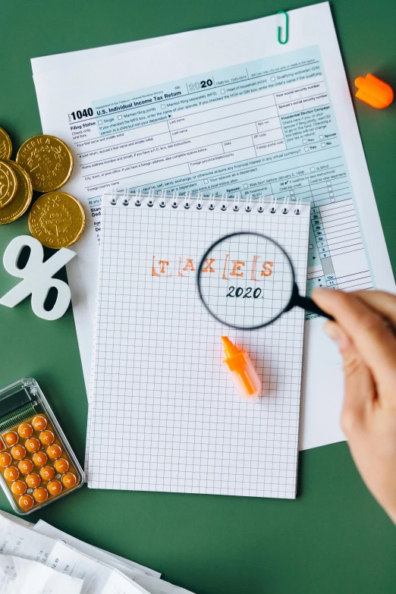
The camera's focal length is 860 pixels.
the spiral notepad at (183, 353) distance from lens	60.0 cm
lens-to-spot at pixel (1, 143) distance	59.7 cm
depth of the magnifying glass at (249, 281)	59.9 cm
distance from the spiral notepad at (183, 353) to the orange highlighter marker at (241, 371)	4.4 cm
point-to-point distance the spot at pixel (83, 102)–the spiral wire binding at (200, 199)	10.7 cm
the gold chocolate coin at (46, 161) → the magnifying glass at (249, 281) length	16.4 cm
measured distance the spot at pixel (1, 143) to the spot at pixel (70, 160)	4.9 cm
